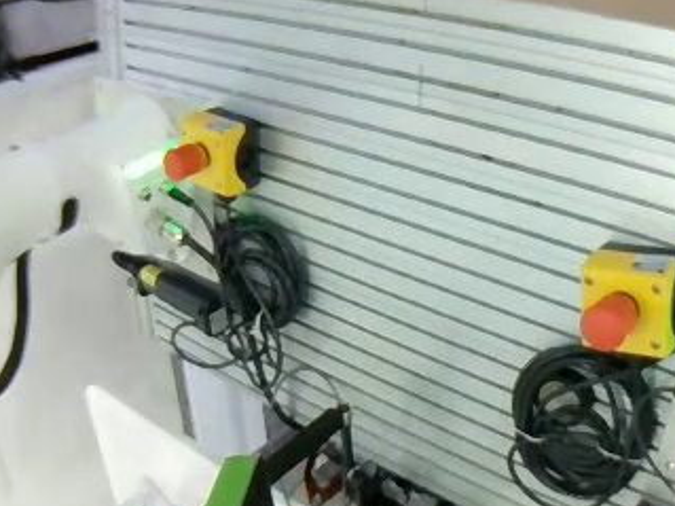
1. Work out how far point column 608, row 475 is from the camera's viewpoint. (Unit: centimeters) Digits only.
68.6
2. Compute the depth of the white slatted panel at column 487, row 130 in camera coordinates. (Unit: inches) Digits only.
26.4
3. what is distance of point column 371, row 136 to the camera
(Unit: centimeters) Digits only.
76.1
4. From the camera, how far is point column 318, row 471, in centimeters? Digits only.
96.0
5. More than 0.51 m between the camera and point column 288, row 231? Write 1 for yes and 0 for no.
1
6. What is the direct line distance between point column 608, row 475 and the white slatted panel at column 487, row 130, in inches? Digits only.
13.7
